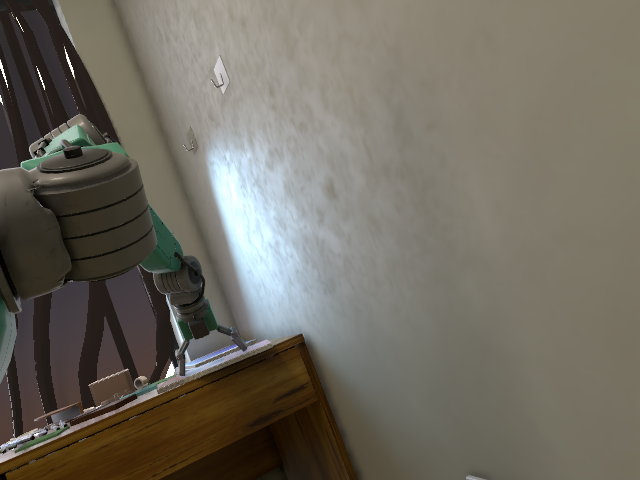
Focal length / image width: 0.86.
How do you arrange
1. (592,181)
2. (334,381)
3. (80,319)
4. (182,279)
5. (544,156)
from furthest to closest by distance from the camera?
1. (80,319)
2. (334,381)
3. (182,279)
4. (544,156)
5. (592,181)

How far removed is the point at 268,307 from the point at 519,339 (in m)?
0.815

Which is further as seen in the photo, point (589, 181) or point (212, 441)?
point (212, 441)

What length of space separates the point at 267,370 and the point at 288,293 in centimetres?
17.1

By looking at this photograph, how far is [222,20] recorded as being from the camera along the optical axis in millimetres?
1077

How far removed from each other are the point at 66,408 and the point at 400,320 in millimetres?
891

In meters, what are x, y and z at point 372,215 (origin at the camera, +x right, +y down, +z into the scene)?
(0.078, -0.036, 0.821)

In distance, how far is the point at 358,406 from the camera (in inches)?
42.33

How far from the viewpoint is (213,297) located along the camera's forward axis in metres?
1.661

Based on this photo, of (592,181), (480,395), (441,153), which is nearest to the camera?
(592,181)

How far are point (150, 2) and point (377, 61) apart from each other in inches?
38.67

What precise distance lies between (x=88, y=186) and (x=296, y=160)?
0.551 m

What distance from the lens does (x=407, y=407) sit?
0.907 meters

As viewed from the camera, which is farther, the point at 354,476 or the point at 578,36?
the point at 354,476

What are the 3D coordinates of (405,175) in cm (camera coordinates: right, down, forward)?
(11.2, -8.4, 72.2)

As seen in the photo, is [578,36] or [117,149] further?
[117,149]

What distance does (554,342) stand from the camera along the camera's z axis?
0.586 metres

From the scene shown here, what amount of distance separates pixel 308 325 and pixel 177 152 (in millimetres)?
771

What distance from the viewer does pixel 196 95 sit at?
1347mm

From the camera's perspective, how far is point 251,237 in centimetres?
131.4

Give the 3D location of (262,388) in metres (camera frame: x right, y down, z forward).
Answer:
(-0.119, 0.309, 1.146)

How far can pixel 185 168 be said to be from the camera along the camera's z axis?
1632 millimetres

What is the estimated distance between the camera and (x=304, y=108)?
901 millimetres
